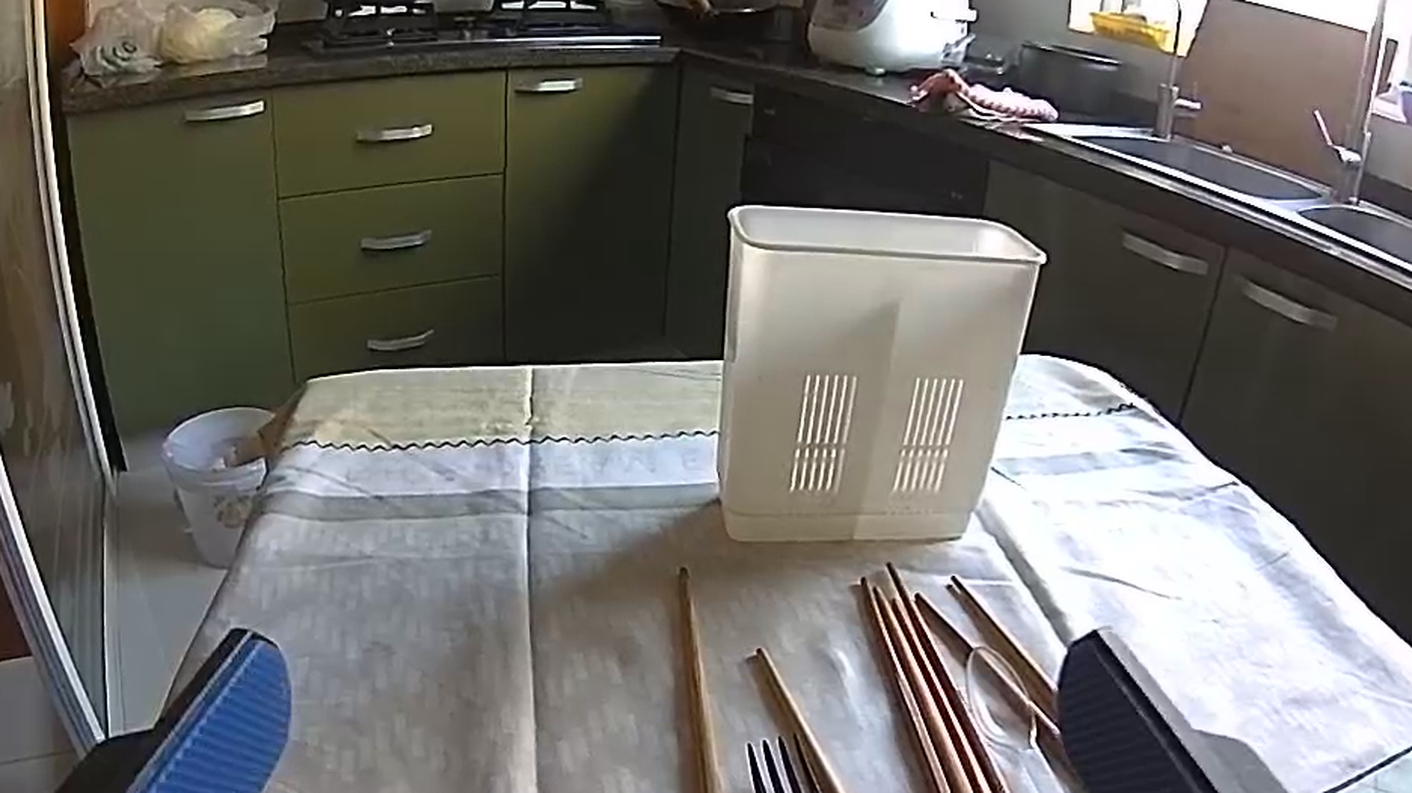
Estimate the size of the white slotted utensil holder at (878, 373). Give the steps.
Physical size ≈ 16.7 cm
Edges: (868, 542), (887, 213)
Size in the image = sqrt((887 - 868)^2 + (542 - 213)^2) = 330 px
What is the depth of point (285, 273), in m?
1.707
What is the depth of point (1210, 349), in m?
0.981
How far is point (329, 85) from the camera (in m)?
1.590
